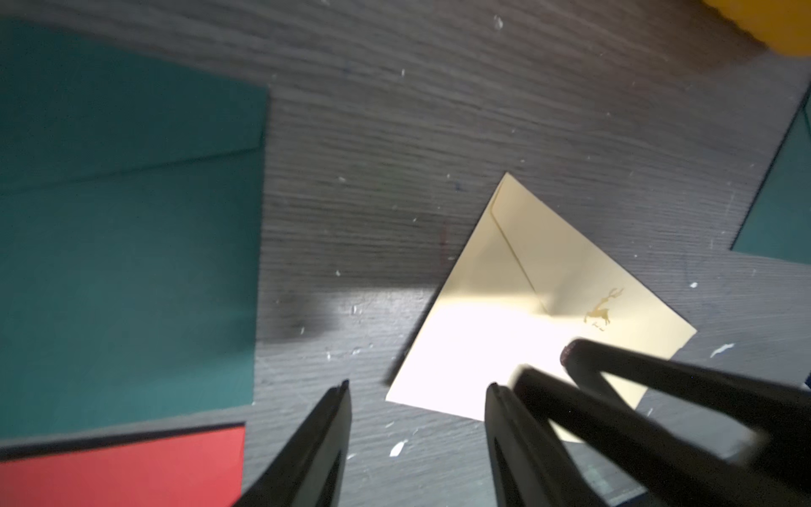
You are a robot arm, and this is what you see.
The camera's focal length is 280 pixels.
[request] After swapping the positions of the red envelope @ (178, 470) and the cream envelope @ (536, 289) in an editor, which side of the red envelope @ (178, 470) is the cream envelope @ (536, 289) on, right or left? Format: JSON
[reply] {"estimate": "left"}
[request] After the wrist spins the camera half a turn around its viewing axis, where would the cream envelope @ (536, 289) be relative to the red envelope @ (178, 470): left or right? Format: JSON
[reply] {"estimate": "left"}
